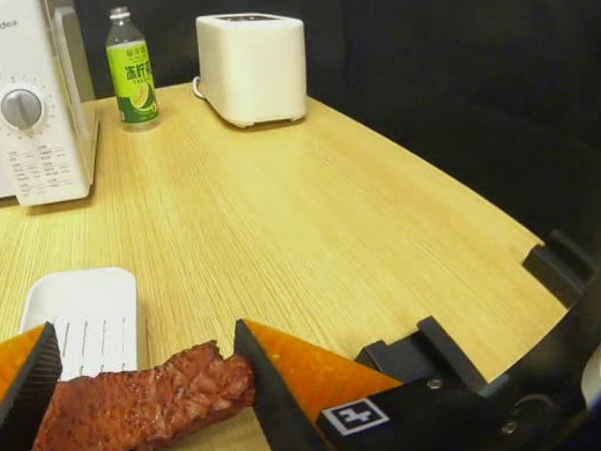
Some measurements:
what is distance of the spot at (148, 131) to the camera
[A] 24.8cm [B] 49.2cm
B
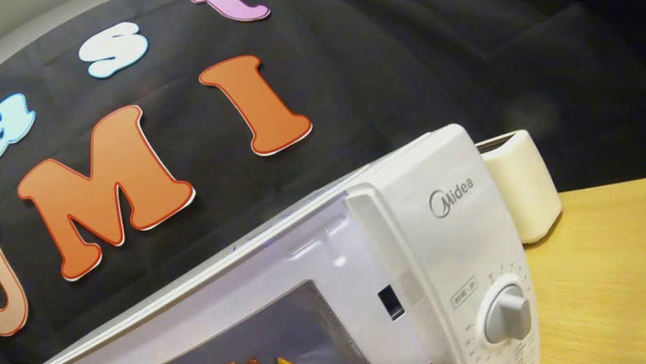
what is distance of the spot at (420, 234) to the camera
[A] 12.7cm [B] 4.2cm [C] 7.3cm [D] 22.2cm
A
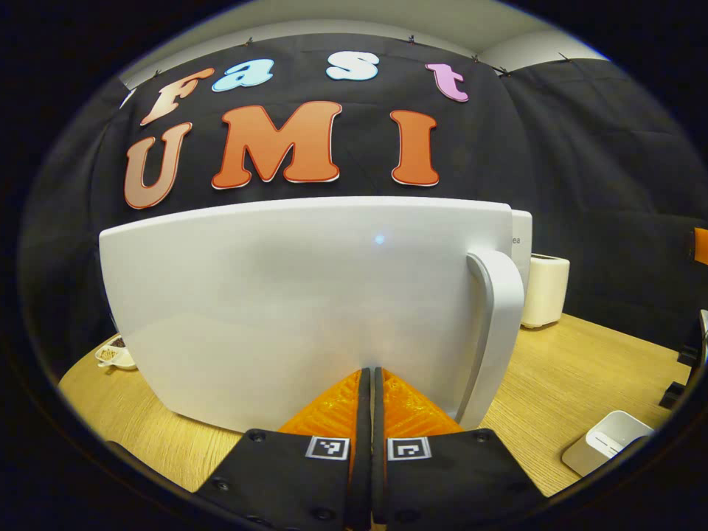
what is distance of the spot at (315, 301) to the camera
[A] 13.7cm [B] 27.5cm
A
